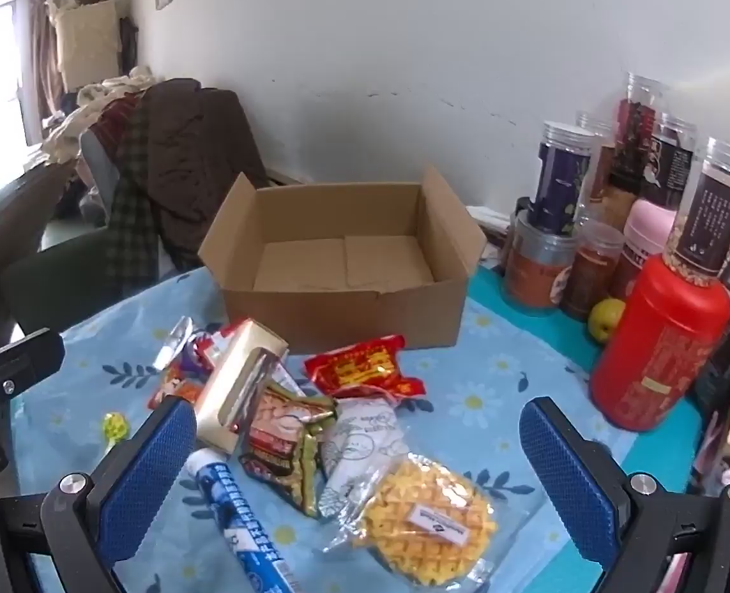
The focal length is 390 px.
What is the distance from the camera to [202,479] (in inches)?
9.85

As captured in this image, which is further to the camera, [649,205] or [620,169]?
[620,169]

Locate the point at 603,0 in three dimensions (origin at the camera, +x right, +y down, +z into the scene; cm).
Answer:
(33.8, -40.8, 35.5)

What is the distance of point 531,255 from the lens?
0.42 metres

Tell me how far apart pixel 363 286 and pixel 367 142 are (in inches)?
19.60

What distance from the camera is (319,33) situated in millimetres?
802

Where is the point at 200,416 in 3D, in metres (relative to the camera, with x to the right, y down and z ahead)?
(-0.120, 0.088, 0.260)

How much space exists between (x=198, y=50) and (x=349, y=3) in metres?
1.00

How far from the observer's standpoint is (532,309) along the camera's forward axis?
0.45 metres

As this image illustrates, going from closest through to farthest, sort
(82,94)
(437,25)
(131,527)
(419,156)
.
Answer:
(131,527), (437,25), (419,156), (82,94)

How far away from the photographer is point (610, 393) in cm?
31.1

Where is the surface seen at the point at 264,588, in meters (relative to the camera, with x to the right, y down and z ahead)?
(-0.062, 0.183, 0.189)

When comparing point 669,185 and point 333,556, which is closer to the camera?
point 333,556

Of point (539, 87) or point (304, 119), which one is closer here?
point (539, 87)

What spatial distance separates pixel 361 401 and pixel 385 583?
144 mm

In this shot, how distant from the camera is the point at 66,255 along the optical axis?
855 millimetres

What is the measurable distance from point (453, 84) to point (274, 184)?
2.352ft

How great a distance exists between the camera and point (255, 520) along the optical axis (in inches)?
9.14

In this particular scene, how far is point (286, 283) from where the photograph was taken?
49.1cm

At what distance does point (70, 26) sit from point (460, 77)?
294.3cm

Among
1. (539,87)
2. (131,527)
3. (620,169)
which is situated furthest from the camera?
(539,87)

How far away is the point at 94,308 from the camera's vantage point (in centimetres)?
93.4

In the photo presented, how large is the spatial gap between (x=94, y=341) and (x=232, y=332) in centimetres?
18.6
